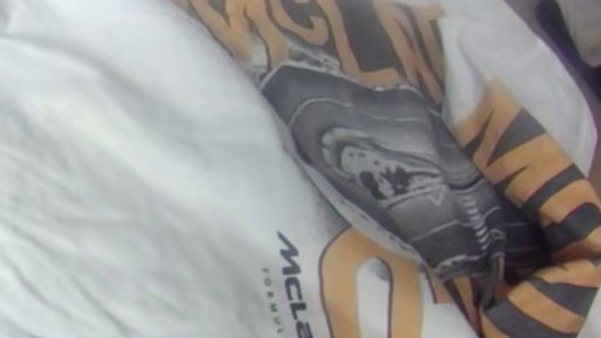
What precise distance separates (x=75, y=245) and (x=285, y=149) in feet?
0.34

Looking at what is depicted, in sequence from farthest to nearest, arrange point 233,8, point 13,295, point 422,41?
point 422,41, point 233,8, point 13,295

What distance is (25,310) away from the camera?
0.577 ft

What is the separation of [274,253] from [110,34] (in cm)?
14.1

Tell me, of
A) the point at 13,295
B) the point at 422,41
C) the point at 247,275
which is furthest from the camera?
the point at 422,41

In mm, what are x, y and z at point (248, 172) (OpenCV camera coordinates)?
(-23, 2, 239)

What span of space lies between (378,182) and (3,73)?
0.21 metres

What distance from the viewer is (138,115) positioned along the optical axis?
0.24 m

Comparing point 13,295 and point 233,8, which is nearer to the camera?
point 13,295

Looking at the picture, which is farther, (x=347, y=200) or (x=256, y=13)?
(x=256, y=13)

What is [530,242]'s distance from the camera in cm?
35.5

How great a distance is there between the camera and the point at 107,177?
226 millimetres

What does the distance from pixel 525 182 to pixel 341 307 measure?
159 millimetres

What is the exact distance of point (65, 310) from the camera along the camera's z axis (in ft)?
0.60

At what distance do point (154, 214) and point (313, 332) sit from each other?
9.0cm

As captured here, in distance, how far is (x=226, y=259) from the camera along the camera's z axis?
0.23 m

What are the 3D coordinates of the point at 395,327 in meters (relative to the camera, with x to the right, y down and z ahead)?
(0.048, 0.071, 0.243)

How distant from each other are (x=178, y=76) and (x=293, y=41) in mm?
118

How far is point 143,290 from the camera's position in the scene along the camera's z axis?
0.674 ft

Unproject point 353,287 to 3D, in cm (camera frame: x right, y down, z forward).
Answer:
(2.6, 5.2, 24.2)

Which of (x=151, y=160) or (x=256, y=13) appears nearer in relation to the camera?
(x=151, y=160)

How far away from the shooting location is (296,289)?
0.24 metres

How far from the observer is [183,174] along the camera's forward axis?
23.8cm
